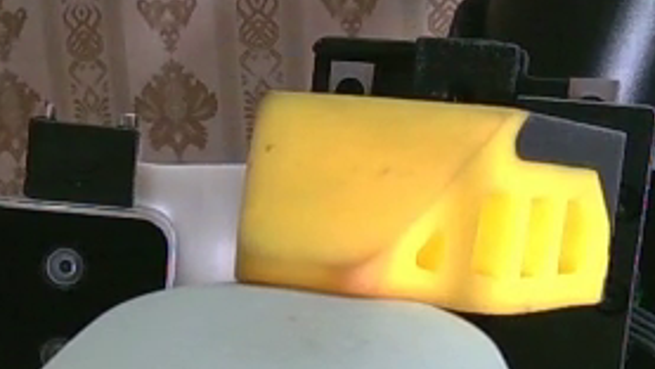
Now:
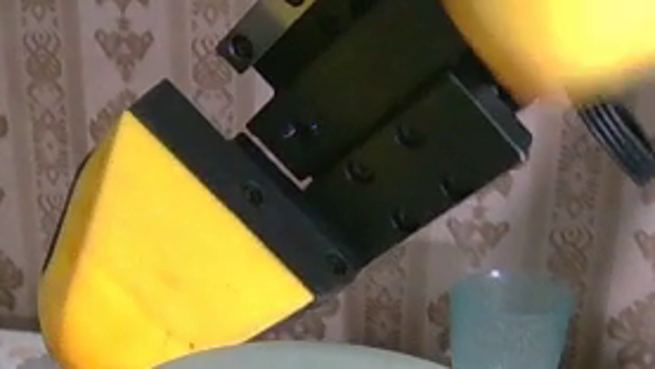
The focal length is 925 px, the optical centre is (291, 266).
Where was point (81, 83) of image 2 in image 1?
hidden
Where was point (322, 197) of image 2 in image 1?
moved
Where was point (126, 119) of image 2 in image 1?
moved
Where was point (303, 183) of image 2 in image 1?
out of view
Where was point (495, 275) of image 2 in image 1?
out of view
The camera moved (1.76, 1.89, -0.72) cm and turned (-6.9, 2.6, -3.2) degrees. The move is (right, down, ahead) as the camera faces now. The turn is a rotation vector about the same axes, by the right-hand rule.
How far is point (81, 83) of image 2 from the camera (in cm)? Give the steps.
Same point in image 1: hidden, so can't triangulate
Depth ~ 74.0 cm
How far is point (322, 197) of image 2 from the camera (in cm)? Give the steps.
Same point in image 1: it moved, so can't triangulate
Depth ~ 21.1 cm
